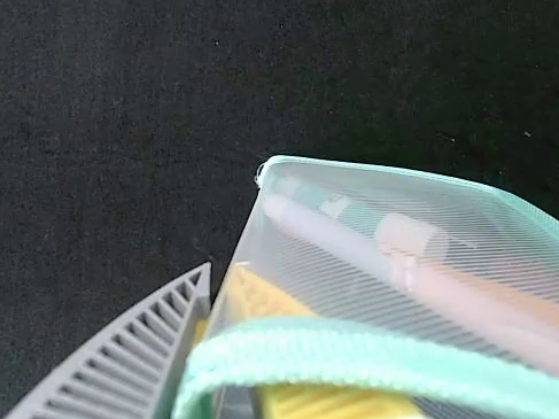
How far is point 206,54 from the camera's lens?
212 millimetres

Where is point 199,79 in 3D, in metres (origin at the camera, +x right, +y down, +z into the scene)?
(-0.033, -0.054, 0.212)

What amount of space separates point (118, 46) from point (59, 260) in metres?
0.09

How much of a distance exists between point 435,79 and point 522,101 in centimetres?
3.6

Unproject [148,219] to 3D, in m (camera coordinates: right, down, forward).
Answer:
(-0.055, 0.004, 0.215)

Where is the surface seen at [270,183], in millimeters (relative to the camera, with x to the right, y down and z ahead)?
(-4, -11, 213)

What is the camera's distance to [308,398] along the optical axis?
0.09 metres

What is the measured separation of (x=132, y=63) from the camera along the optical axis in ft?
0.70

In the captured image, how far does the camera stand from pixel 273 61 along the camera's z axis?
0.21 metres

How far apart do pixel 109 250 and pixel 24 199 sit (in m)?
0.04

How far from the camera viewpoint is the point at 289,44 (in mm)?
212

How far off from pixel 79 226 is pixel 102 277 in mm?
23

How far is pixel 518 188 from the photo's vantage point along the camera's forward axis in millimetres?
219

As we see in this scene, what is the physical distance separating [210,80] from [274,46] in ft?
0.10

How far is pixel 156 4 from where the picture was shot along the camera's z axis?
0.21 meters

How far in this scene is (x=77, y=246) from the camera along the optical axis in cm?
21.4

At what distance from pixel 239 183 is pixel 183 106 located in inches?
1.56

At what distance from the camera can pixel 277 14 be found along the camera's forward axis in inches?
8.30
